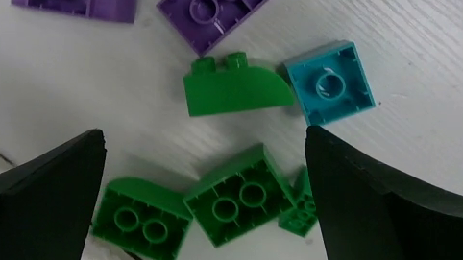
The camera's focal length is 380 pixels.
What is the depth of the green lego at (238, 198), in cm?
18.7
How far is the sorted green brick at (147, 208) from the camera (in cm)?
19.0
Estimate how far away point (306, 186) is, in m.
0.188
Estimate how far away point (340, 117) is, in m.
0.178
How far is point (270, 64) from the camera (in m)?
0.195
